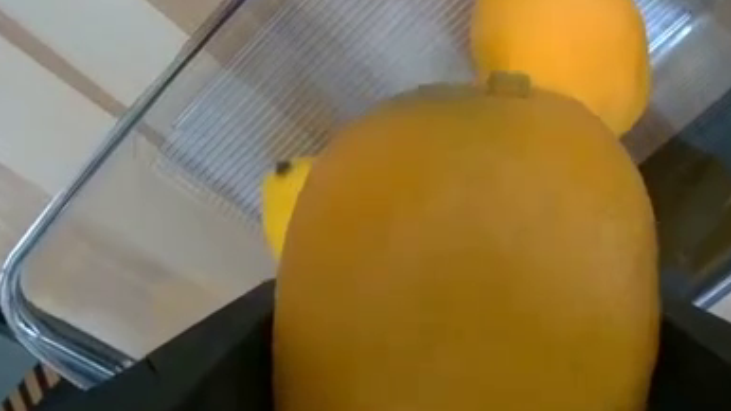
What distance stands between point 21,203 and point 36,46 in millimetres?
67

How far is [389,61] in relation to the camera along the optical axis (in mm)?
235

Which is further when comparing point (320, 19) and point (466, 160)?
point (320, 19)

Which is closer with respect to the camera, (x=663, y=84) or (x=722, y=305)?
(x=663, y=84)

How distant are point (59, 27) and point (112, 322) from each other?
124mm

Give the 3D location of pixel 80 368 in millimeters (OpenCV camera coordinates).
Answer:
(-74, 42, 161)

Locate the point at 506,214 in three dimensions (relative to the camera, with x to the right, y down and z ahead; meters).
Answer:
(0.017, 0.001, 0.074)

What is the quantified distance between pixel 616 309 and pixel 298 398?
4.4 cm

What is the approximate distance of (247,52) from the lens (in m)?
0.226

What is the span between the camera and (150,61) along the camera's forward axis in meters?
0.230

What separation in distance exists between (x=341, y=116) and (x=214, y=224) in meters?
0.069

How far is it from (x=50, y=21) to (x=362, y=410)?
200 mm

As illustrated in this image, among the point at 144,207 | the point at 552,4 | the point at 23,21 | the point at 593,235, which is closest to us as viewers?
the point at 593,235

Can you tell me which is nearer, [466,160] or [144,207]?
[466,160]

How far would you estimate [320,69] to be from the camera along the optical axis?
23.1cm

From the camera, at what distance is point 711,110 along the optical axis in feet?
0.854

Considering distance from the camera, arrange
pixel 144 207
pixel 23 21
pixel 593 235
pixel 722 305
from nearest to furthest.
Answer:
pixel 593 235 < pixel 23 21 < pixel 144 207 < pixel 722 305

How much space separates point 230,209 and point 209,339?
17.6 cm

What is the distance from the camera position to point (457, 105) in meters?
0.082

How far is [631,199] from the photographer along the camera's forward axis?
80mm

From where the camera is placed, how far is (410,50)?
23.5cm

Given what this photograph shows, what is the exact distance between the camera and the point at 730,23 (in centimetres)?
24.7

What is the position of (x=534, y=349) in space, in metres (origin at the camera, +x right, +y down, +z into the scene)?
(0.021, 0.018, 0.074)
